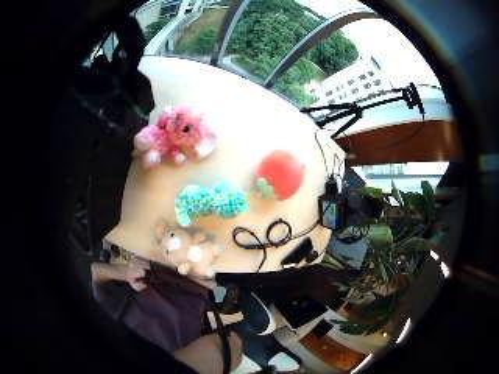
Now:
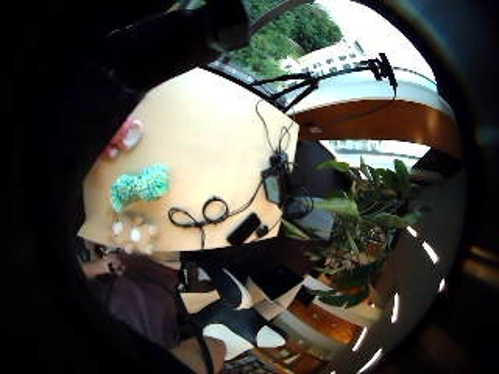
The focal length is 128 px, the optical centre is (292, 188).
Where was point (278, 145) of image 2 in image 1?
[332, 172]
